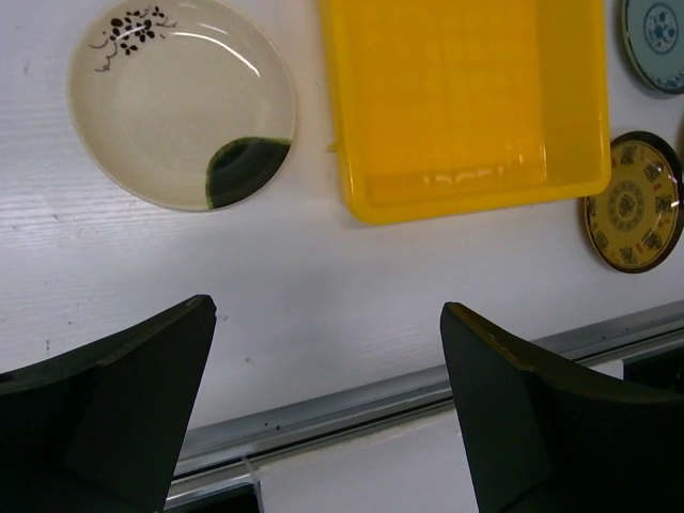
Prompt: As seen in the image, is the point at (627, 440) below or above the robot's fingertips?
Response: In the image, the point at (627, 440) is below the robot's fingertips.

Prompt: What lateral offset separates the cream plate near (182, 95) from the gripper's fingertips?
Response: Maybe 4.4 in left.

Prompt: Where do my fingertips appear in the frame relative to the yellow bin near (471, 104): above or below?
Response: In the frame, the fingertips are below the yellow bin near (471, 104).

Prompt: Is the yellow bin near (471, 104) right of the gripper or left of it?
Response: For the yellow bin, it's right.

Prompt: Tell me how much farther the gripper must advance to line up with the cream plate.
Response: 8.0 in in the pointing direction.

